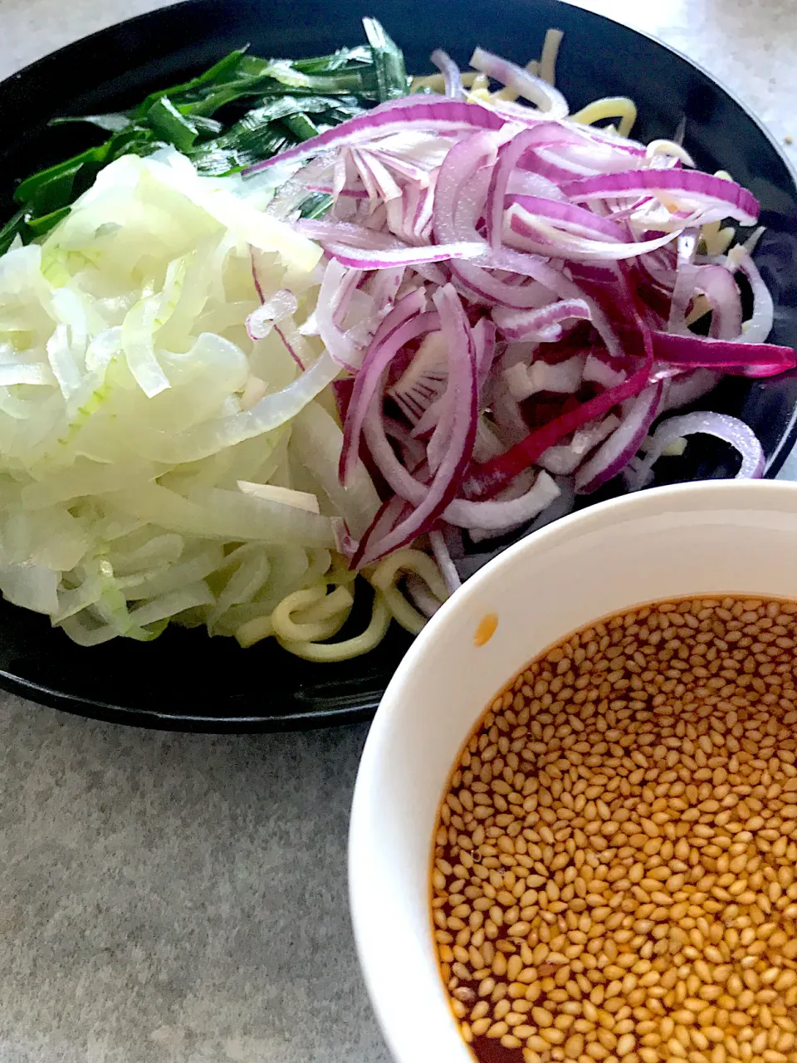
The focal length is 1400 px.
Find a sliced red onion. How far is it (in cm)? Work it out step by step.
Position in the image: (455, 438)
Endpoints: (398, 549), (452, 287)
Size in the image = √((452 − 398)² + (549 − 287)²) = 268 px
Real size ≈ 6.2 cm
Depth = focal length × real size ÷ size in the image = 1400 × 6.2 ÷ 268 = 32.4 cm
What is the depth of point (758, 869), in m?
0.256
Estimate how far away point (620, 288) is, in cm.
33.5
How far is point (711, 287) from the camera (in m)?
0.340
